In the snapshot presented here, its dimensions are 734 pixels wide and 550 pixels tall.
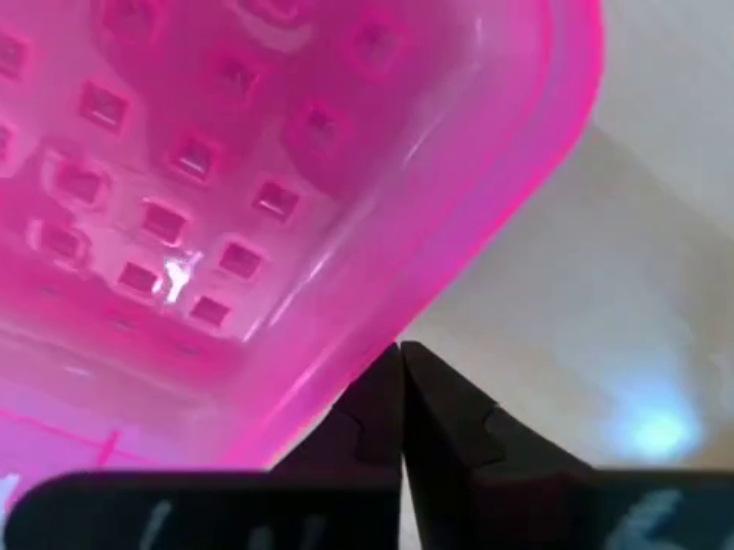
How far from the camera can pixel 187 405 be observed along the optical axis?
0.441 ft

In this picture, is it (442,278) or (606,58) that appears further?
(442,278)

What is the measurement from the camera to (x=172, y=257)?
0.351 ft

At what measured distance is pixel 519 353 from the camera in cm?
12.4

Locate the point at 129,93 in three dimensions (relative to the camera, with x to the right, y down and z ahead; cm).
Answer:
(-4.3, -3.2, 8.7)

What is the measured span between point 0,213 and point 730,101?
0.464 feet

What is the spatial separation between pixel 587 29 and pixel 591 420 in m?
0.103

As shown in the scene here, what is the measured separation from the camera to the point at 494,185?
0.095m

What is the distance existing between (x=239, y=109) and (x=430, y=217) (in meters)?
0.042

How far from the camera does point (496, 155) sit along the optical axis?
3.60 inches

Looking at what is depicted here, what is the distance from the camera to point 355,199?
0.321 ft

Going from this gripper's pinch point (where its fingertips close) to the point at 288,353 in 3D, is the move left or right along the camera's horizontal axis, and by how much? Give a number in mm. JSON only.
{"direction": "left", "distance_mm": 28}

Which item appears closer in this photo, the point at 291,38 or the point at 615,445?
the point at 291,38

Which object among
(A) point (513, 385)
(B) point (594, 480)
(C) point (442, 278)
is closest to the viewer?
(B) point (594, 480)

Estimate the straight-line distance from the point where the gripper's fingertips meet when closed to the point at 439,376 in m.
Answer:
0.027

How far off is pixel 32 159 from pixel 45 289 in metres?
0.034

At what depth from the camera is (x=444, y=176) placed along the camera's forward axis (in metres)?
0.094

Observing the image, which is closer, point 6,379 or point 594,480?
point 594,480

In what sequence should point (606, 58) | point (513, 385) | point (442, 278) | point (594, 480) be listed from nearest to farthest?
point (594, 480), point (606, 58), point (442, 278), point (513, 385)

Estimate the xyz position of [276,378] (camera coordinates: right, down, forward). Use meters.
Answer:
(-0.024, 0.027, 0.128)

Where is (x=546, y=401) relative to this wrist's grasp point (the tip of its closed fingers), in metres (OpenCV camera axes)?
(0.041, 0.016, 0.025)

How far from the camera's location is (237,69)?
84 mm

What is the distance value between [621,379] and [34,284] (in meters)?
0.146

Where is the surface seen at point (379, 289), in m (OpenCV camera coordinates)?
(0.003, 0.003, 0.111)

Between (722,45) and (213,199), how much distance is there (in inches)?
3.64

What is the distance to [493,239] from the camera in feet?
0.337

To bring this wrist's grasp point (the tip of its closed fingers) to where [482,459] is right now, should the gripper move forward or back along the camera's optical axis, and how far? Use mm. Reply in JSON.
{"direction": "back", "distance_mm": 50}
